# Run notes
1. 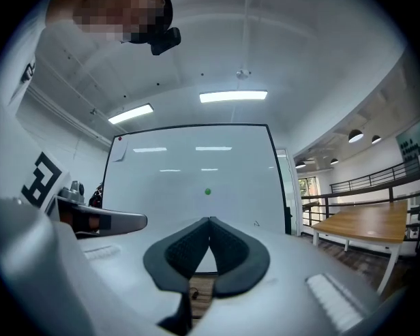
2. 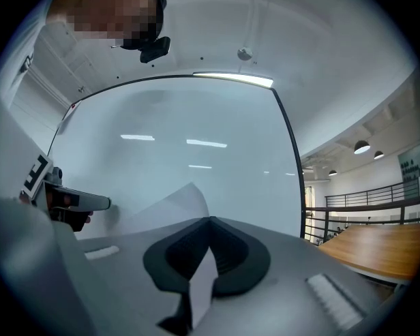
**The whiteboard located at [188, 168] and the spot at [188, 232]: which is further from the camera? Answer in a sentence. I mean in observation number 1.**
Of the whiteboard located at [188, 168] and the spot at [188, 232], the one farther from the camera is the whiteboard located at [188, 168].

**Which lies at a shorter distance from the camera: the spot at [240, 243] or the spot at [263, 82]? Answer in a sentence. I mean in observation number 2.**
Comparing how far the spot at [240, 243] and the spot at [263, 82] are from the camera, the nearer is the spot at [240, 243].

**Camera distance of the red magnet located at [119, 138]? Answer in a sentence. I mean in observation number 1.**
The red magnet located at [119, 138] lies at roughly 62.3 cm from the camera.

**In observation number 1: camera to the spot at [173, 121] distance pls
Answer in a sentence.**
The camera sees the spot at [173, 121] at a depth of 281.5 cm.

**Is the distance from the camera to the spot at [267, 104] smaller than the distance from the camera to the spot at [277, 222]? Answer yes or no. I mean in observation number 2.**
no

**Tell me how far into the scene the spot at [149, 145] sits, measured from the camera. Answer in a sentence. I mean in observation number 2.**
Looking through the camera, the spot at [149, 145] is about 22.9 cm away.

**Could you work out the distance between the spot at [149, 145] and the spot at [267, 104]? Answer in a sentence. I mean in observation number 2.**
The segment joining the spot at [149, 145] and the spot at [267, 104] has a length of 39.7 cm.

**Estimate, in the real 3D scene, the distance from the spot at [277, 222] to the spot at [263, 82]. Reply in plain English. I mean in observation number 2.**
Straight-line distance, the spot at [277, 222] to the spot at [263, 82]: 184.5 cm.

